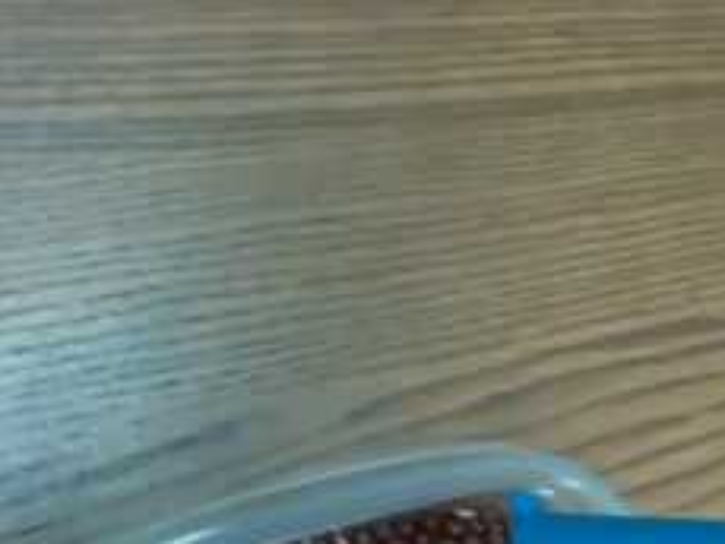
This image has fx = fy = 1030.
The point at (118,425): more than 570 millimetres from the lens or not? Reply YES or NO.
NO

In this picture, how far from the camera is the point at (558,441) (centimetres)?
Depth: 31.5 centimetres.

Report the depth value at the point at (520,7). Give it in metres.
Looks like 0.352 metres.

